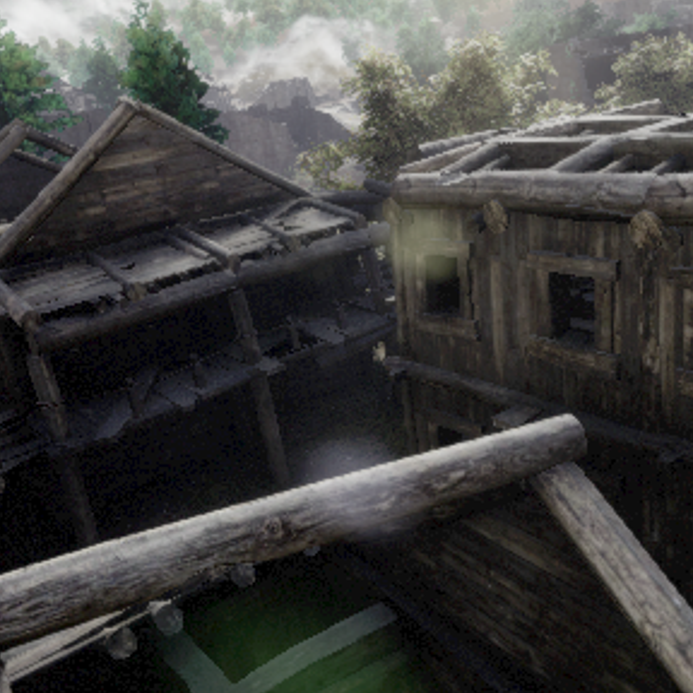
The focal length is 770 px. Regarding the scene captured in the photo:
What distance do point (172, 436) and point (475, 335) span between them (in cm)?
1108

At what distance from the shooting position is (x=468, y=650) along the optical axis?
8.36 metres

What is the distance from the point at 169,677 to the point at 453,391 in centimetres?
541

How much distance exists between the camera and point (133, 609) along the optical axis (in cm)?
836

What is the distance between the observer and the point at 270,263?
18.6 m

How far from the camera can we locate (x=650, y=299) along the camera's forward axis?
328 inches

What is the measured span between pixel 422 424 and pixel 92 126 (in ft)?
158

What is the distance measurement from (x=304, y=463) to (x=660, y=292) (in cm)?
1289

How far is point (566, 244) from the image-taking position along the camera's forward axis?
9.19 m

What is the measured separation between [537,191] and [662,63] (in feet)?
63.1

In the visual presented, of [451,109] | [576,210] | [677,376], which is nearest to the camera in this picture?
[677,376]

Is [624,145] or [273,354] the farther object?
[273,354]

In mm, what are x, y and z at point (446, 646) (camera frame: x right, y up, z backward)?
(1129, -3313, -8459)

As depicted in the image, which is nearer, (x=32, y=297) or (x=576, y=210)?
(x=576, y=210)

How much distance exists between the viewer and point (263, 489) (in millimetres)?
18988

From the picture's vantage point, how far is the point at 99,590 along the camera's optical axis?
5046 mm

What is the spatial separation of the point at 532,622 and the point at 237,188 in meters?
15.4

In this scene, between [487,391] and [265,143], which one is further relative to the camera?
[265,143]

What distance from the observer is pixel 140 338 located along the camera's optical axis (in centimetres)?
1892

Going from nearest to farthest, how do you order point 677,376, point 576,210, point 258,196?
point 677,376
point 576,210
point 258,196

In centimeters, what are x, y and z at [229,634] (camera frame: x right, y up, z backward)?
(-160, -402, -1090)

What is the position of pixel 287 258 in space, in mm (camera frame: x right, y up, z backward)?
(-1373, 2141, -18855)

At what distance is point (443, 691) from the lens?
361 inches
